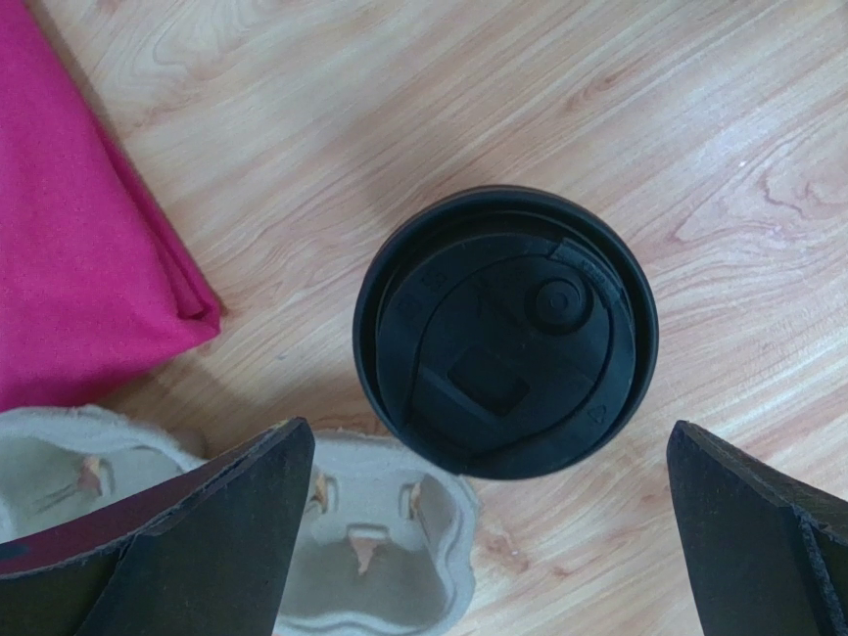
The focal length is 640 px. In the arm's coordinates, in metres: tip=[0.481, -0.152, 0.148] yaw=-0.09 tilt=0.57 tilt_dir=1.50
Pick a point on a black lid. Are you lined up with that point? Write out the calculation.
Black lid: pixel (507, 316)
Spot straight below the gripper: (492, 392)
Gap right in the picture: about 0.004 m
Gap up in the picture: about 0.022 m
Picture right, in the arm's axes = (cos(yaw), sin(yaw)) = (cos(-0.09), sin(-0.09)) = (0.996, -0.090)
Picture up, in the arm's axes = (-sin(yaw), cos(yaw)) = (0.090, 0.996)
Move = gap right * picture right + gap up * picture up = 0.004 * (0.996, -0.090) + 0.022 * (0.090, 0.996) = (0.006, 0.022) m
Goal = tip + move = (0.481, -0.152) + (0.006, 0.022) = (0.487, -0.130) m
Distance to move = sqrt(0.006^2 + 0.022^2) = 0.023 m
Lined up (within 0.02 m)? 0.023 >= 0.02, so no
